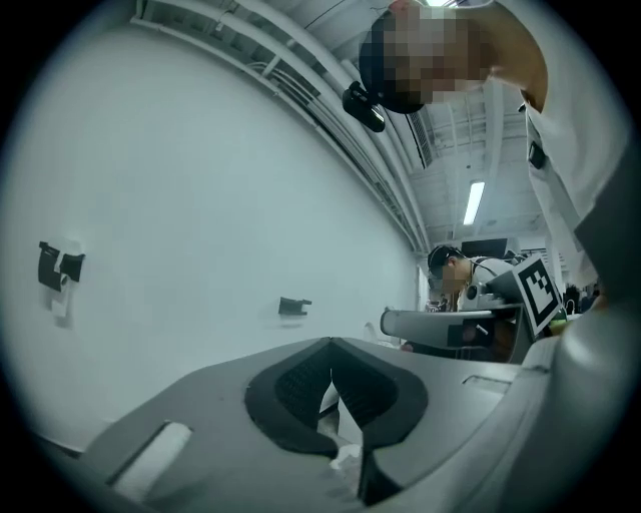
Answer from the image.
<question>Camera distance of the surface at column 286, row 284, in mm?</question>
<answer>It's 862 mm away.</answer>
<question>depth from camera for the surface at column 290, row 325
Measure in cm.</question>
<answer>85.7 cm or so.</answer>
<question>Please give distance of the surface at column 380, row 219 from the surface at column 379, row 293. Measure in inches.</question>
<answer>Roughly 40.8 in in a straight line.</answer>
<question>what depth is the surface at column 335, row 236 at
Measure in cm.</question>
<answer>That's 124.4 cm.</answer>
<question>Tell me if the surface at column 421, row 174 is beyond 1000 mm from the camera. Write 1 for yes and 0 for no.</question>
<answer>1</answer>
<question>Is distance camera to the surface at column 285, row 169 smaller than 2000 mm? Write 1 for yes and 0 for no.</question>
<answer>1</answer>
